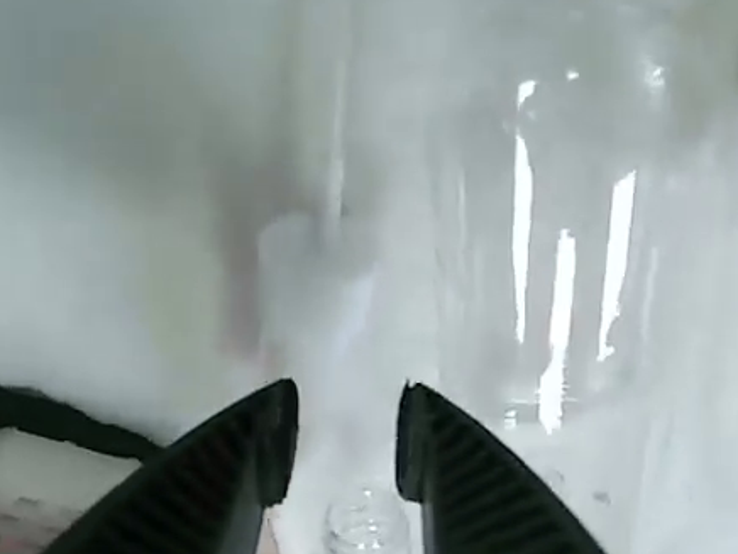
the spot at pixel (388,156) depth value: 15 cm.
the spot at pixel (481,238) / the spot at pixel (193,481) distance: 8 cm.
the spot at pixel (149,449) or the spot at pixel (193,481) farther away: The spot at pixel (149,449).
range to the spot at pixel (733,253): 16 cm.
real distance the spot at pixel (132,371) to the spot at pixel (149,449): 2 cm.
